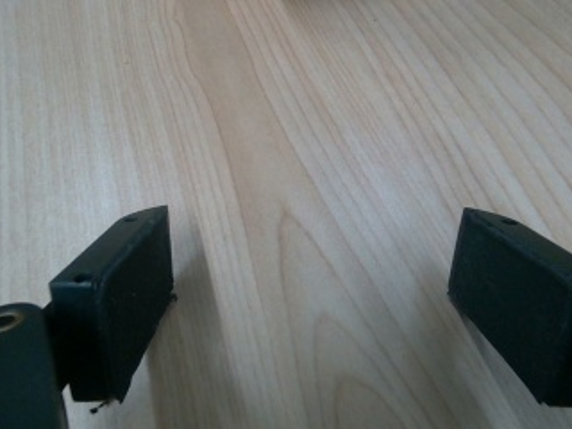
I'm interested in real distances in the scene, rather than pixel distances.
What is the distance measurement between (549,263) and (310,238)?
0.059m

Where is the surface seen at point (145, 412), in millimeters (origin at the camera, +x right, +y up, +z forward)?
(-33, -47, 91)

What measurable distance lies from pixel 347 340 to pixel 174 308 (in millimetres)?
46

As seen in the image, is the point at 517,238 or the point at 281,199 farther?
the point at 281,199

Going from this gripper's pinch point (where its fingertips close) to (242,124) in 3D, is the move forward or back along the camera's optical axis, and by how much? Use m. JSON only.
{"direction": "forward", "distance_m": 0.018}

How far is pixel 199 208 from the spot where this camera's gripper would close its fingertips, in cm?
3.2

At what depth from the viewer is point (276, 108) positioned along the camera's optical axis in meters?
0.134

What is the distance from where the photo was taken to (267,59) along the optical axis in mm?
145

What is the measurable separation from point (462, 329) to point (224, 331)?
61mm

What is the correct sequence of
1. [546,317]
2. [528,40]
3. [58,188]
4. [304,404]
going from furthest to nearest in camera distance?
[528,40], [58,188], [304,404], [546,317]

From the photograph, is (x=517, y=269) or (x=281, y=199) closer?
(x=517, y=269)

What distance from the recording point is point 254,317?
10.1cm

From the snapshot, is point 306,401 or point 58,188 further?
point 58,188

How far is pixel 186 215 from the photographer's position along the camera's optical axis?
4.51 inches

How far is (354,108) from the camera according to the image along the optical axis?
0.135 metres

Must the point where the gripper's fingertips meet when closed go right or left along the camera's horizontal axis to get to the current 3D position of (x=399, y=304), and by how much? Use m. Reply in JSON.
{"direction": "right", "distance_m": 0.025}

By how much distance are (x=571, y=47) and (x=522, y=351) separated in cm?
13.5

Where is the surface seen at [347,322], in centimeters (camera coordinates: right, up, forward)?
(1.6, -2.8, 10.1)

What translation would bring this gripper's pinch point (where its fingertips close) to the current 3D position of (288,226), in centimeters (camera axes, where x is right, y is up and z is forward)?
(-0.4, 0.3, 0.1)

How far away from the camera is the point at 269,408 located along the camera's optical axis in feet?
0.301

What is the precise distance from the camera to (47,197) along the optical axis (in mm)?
116

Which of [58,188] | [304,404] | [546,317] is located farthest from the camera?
[58,188]

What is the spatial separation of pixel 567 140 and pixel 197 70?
129mm

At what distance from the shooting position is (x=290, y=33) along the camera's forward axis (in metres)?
0.152

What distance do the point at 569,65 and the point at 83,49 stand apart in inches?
7.22

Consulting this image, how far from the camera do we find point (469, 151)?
0.419ft

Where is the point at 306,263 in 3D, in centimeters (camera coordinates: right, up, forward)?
(0.6, -1.4, 10.8)
